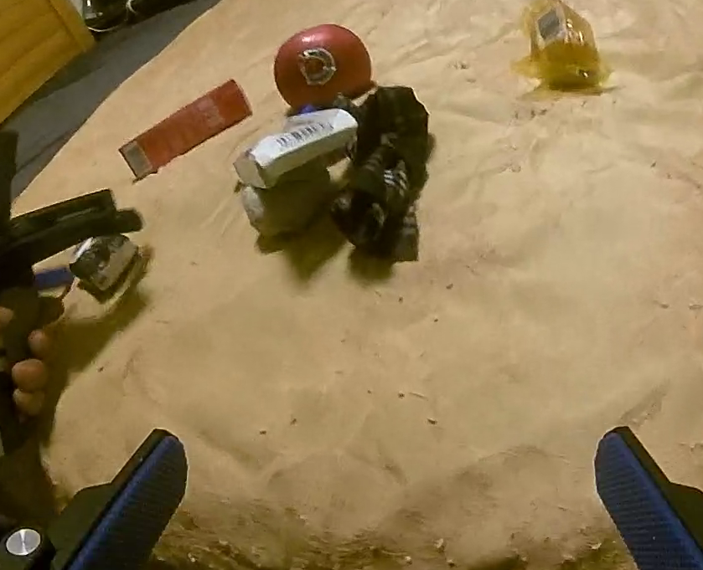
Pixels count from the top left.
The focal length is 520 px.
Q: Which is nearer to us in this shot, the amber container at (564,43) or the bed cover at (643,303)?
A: the bed cover
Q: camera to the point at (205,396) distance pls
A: roughly 24.1 cm
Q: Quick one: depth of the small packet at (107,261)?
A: roughly 33.8 cm
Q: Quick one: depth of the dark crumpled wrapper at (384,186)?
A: roughly 25.3 cm
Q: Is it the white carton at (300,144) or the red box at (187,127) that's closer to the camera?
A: the white carton
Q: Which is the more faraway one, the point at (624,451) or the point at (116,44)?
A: the point at (116,44)
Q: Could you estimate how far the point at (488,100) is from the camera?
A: roughly 32.7 cm
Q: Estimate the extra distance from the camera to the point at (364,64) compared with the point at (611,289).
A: roughly 19.6 cm
